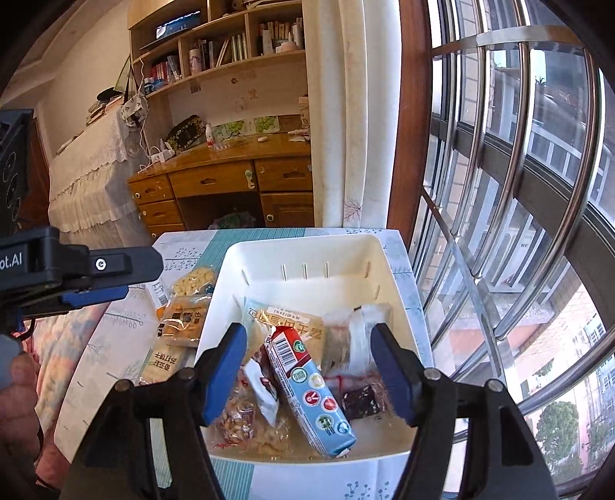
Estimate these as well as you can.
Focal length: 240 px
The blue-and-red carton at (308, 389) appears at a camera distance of 21.5 cm.
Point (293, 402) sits 20.9 cm from the camera.
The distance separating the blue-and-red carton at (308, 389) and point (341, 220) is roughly 40.9 cm.
